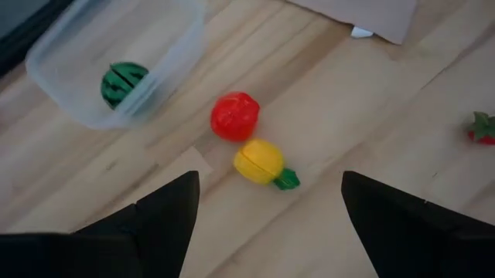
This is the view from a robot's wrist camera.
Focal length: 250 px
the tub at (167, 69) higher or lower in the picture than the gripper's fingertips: higher
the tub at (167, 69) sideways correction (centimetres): left 11.5
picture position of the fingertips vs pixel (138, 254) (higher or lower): higher
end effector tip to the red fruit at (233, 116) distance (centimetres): 16.3
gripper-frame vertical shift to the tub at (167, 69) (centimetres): up 3.2
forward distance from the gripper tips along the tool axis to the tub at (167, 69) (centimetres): 23.4
